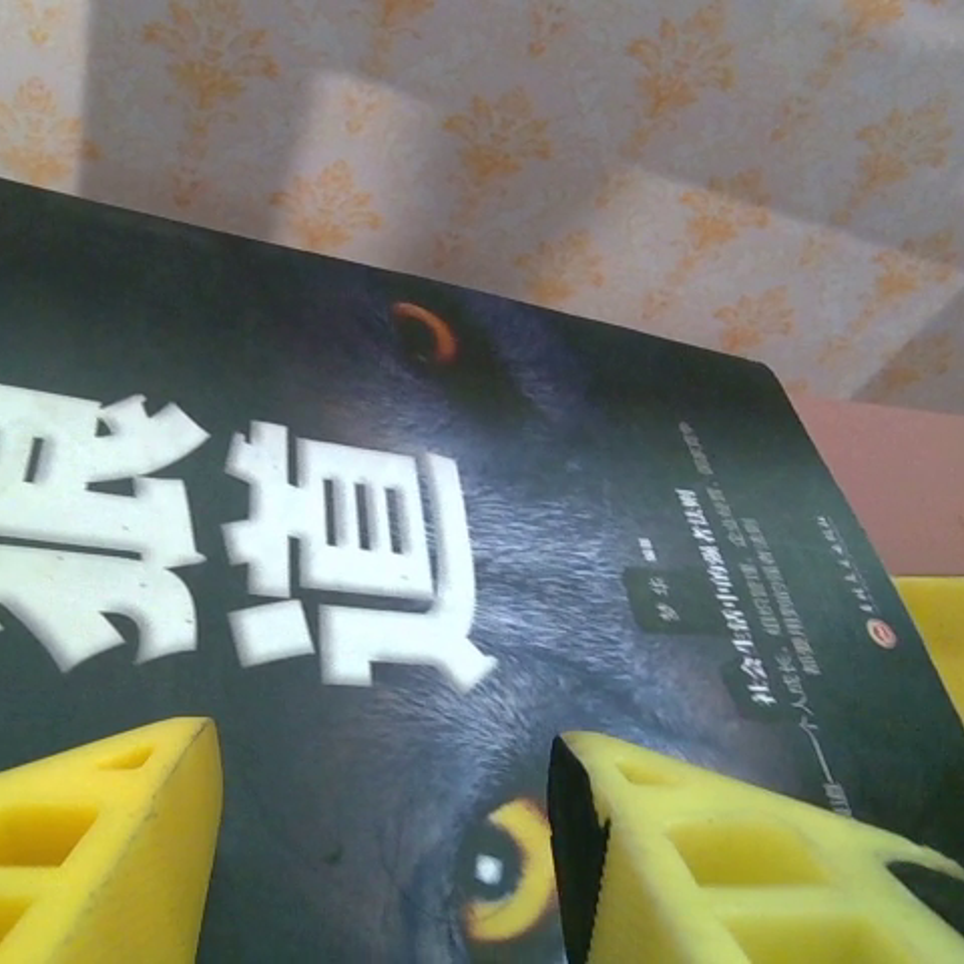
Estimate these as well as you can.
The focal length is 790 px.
How far does the cover at (97, 470) sit from the gripper fingertips? I need it in millimetres. -> 65
